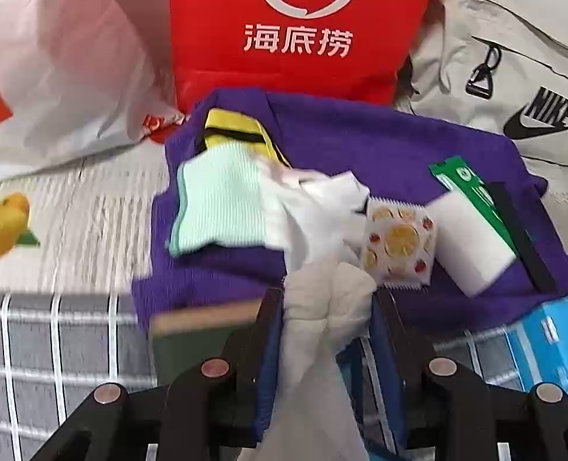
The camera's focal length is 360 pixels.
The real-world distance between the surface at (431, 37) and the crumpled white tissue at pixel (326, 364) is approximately 368 mm.
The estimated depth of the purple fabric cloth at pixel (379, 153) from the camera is 338 mm.
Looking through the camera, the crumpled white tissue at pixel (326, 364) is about 106 mm away.
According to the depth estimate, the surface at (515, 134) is 346 mm from the camera.
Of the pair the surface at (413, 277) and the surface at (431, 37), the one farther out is the surface at (431, 37).
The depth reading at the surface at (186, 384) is 75 mm.
